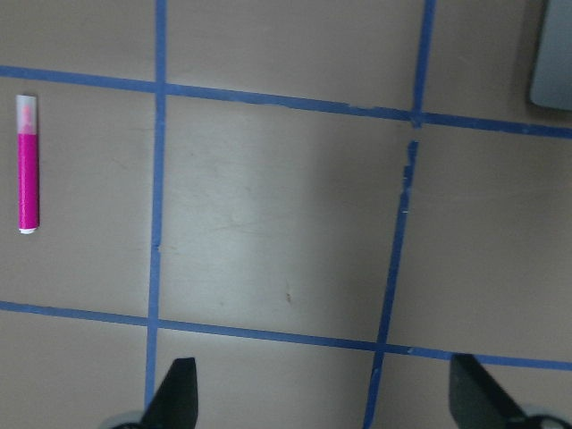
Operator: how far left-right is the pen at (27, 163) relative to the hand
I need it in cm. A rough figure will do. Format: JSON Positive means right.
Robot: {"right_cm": -25}
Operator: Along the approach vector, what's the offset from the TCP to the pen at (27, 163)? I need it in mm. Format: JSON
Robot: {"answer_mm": 229}
